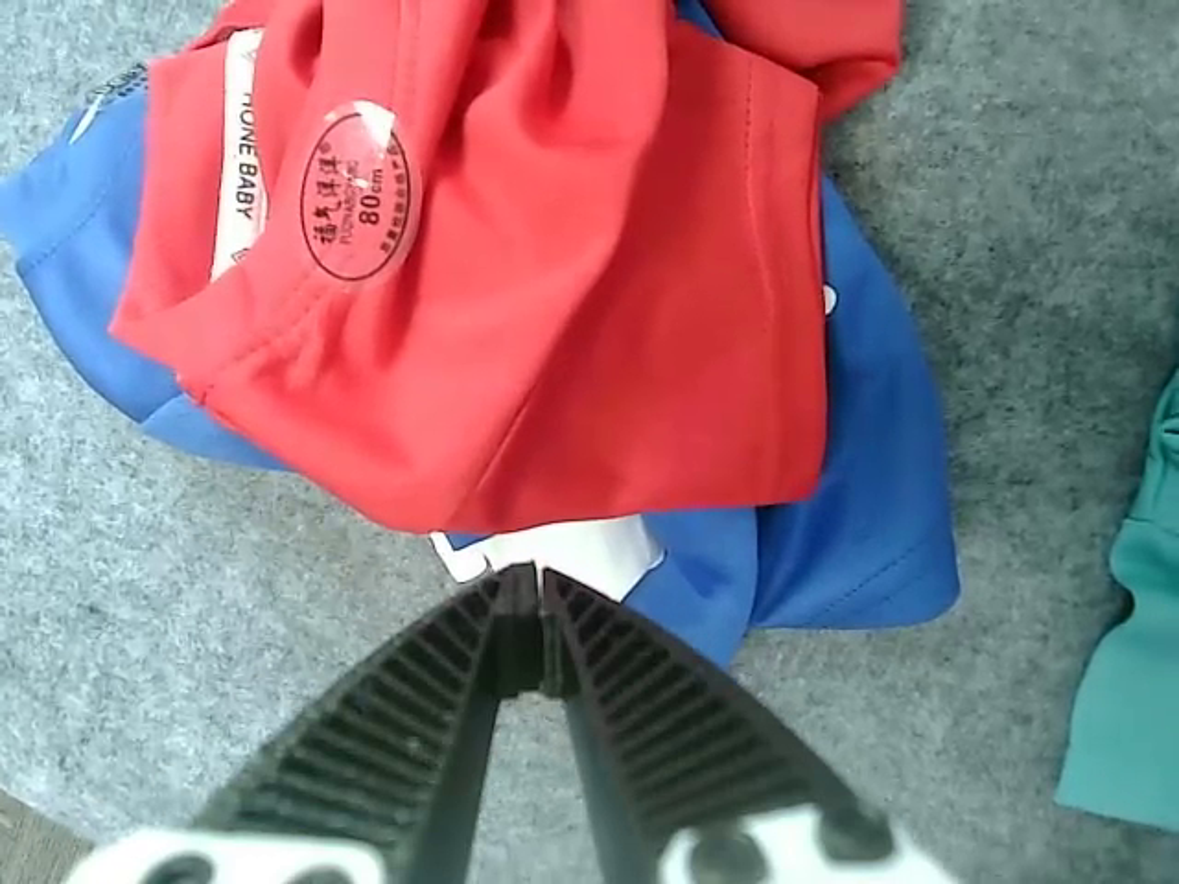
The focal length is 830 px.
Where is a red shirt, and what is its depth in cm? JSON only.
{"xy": [536, 277], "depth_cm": 16.0}
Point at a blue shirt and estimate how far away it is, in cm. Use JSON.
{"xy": [848, 535], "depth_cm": 21.8}
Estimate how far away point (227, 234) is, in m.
0.179
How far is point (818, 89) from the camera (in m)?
0.196
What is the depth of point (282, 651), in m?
0.285
